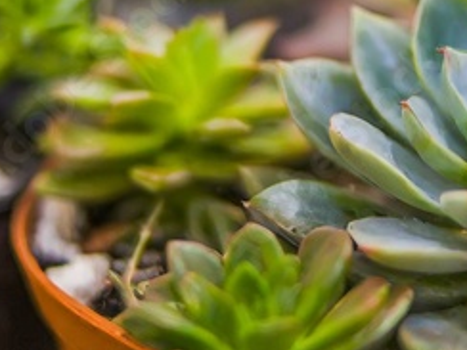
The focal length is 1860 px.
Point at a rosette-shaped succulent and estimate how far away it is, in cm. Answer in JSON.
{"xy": [173, 121], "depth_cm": 46.5}
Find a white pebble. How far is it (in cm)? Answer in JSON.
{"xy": [81, 276], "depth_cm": 44.5}
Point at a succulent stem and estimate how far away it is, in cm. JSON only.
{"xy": [138, 255], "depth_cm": 45.0}
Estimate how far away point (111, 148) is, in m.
0.460
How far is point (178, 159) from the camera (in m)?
0.466
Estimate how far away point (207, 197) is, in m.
0.463
